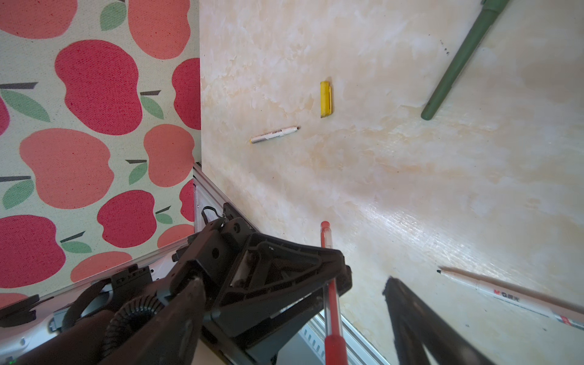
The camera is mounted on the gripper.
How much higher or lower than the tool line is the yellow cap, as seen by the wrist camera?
52 mm up.
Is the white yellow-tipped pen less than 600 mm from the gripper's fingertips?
Yes.
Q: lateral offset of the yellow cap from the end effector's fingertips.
41 mm right.
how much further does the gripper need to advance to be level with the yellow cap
Roughly 216 mm.
